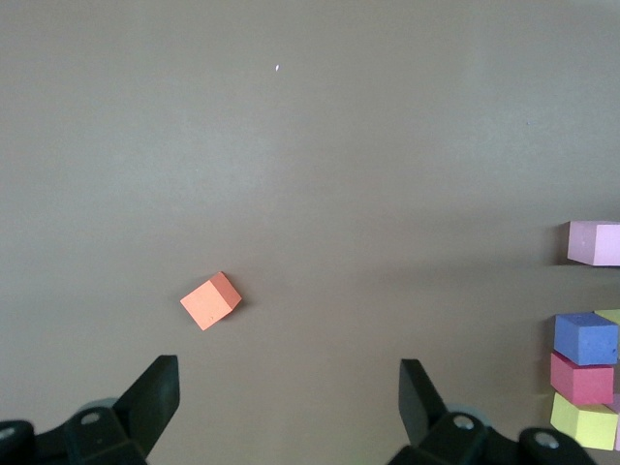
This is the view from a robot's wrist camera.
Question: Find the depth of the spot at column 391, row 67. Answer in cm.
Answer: About 58.2 cm

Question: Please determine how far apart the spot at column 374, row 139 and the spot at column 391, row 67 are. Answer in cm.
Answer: About 11.4 cm

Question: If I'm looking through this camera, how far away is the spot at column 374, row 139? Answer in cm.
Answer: About 59.8 cm

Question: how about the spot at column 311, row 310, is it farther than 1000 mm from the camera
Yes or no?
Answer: No

